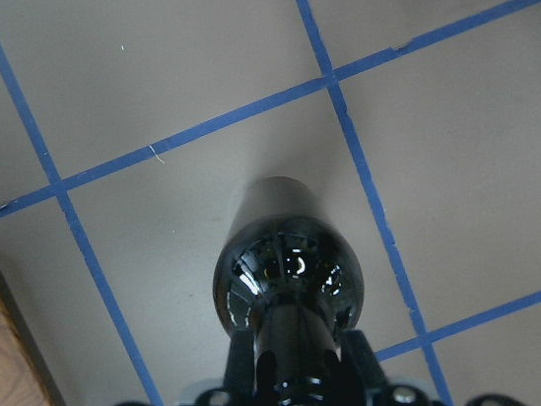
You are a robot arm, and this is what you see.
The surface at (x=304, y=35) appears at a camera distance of 14.0 in.
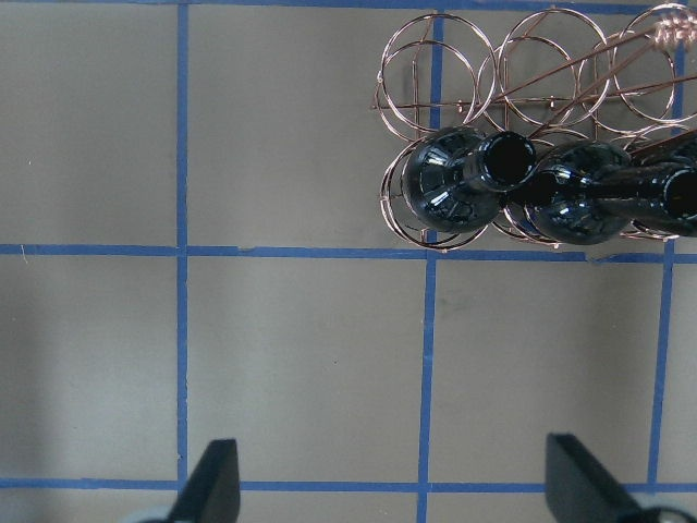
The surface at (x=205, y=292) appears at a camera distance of 19.3 in.
